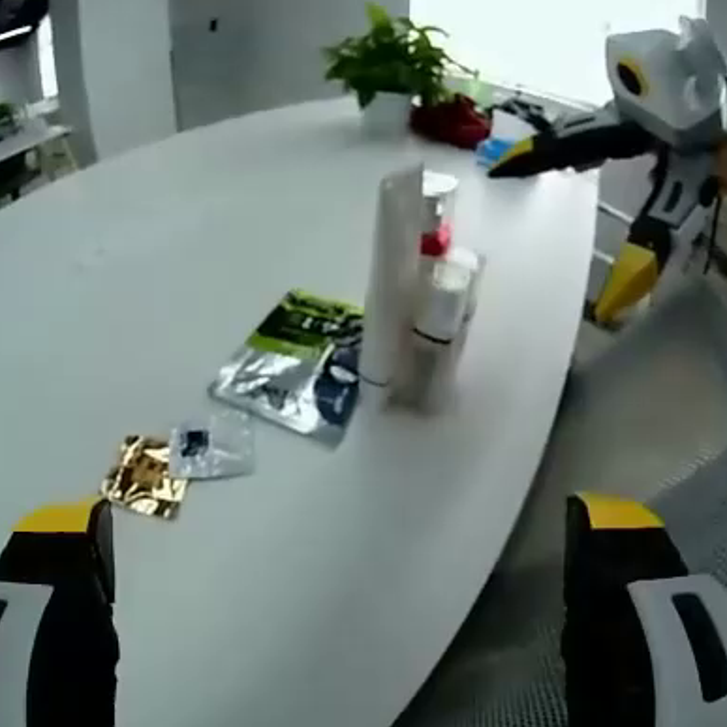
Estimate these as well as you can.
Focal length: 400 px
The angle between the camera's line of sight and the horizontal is 46°.
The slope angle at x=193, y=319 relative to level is 0°.
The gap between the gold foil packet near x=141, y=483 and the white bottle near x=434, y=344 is 0.17 m.
